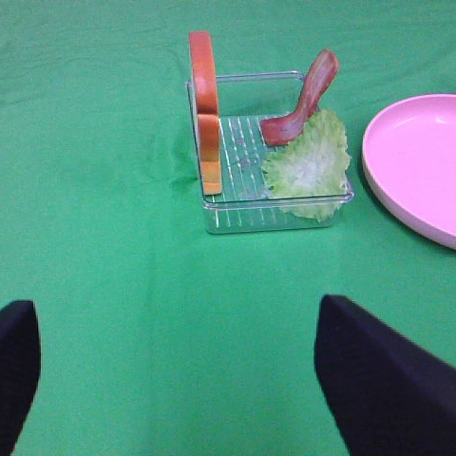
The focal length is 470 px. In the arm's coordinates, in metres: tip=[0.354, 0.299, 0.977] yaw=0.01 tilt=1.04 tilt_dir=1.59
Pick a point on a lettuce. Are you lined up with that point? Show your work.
Lettuce: pixel (309, 166)
Spot straight below the gripper: below the picture
Offset right in the picture ≈ 0.138 m
Offset up in the picture ≈ 0.280 m
Picture right, in the arm's axes = (cos(yaw), sin(yaw)) = (cos(0.01), sin(0.01)) = (1.000, 0.010)
Picture up, in the arm's axes = (-sin(yaw), cos(yaw)) = (-0.010, 1.000)
Move = offset right × picture right + offset up × picture up = 0.138 × (1.000, 0.010) + 0.280 × (-0.010, 1.000) = (0.135, 0.281) m
Target = tip + move = (0.354, 0.299) + (0.135, 0.281) = (0.489, 0.580) m
Distance to move = √(0.135² + 0.281²) = 0.312 m
Lined up (within 0.02 m)? 0.312 ≥ 0.02, so no
